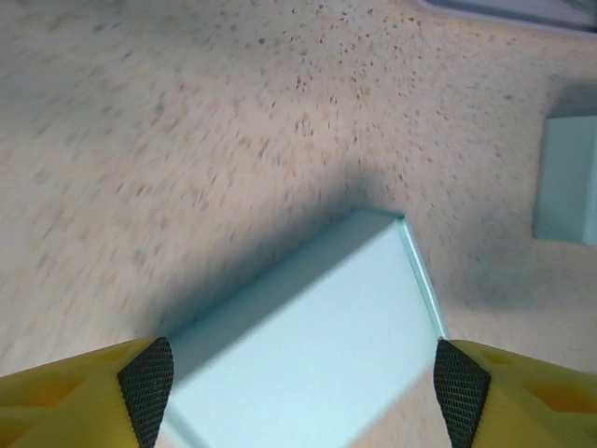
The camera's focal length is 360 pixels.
nearest to cam (the spot at [157, 217]|the spot at [570, 347]): The spot at [157, 217].
the spot at [235, 349] depth estimate: 16.4 cm.
camera depth of the spot at [454, 129]: 25.8 cm.
